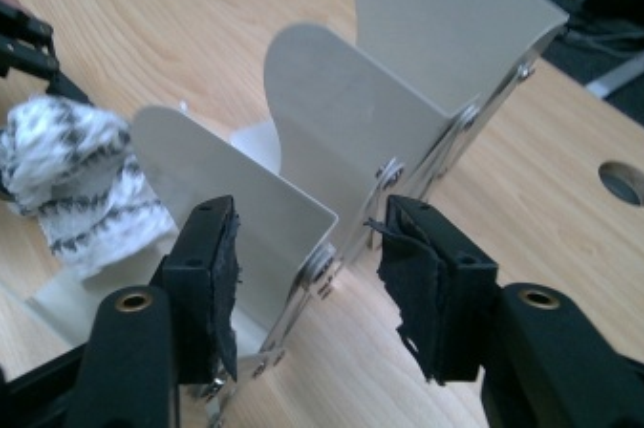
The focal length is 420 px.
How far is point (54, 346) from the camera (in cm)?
24.0
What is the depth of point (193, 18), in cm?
42.3
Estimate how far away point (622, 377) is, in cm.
5.2
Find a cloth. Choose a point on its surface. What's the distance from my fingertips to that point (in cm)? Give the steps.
Where the fingertips would meet: pixel (307, 222), depth: about 11.2 cm
Cloth: pixel (60, 151), depth: about 23.5 cm
Ahead = object depth - fingertip depth = 23.5 - 11.2 = 12.3 cm
Right of the fingertips: about -13.1 cm
Down from the fingertips: about -3.3 cm
Distance = sqrt(ahead^2 + right^2 + down^2) = sqrt(12.3^2 + (-13.1)^2 + (-3.3)^2) = 18.3 cm
